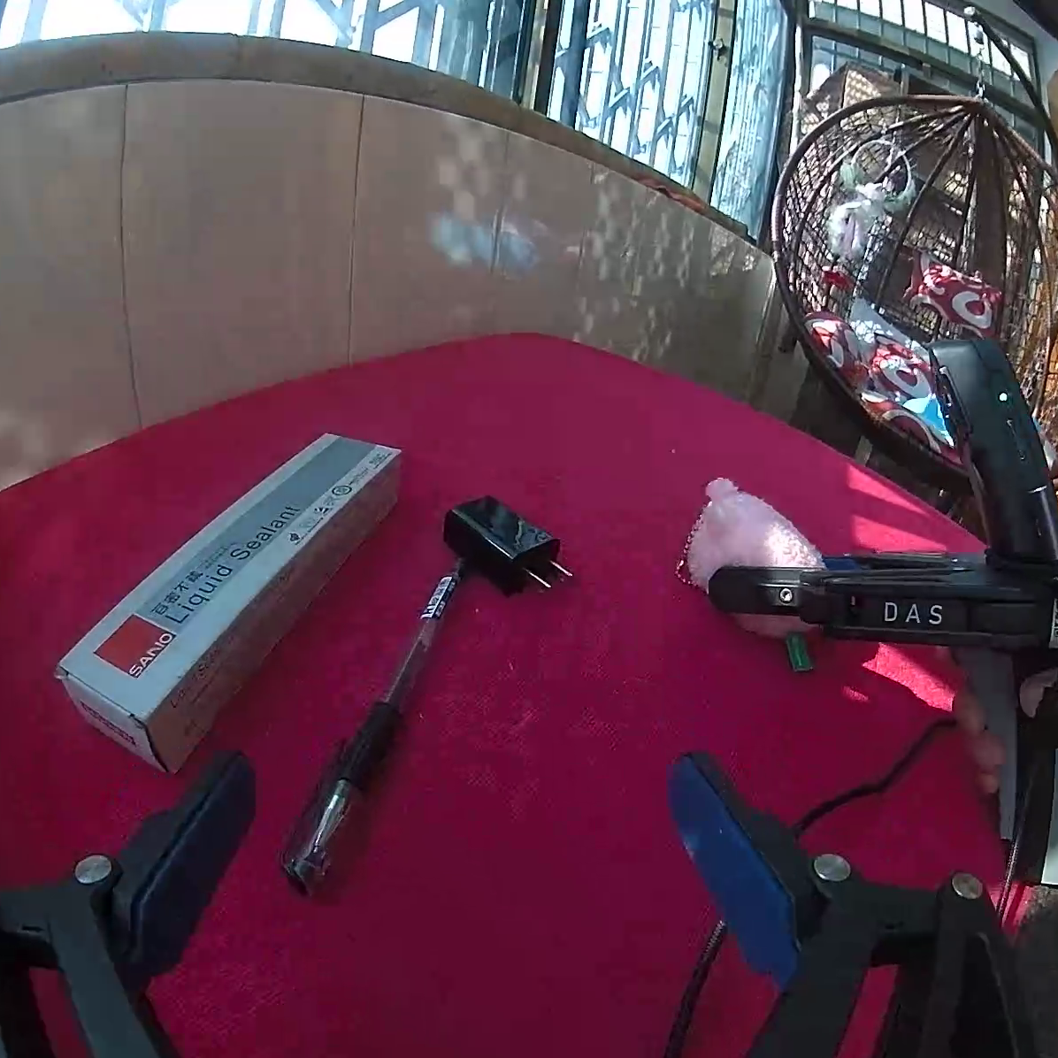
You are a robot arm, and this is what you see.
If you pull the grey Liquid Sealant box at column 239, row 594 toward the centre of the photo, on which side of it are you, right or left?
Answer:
Right
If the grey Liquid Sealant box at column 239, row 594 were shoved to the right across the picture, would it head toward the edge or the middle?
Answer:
The middle
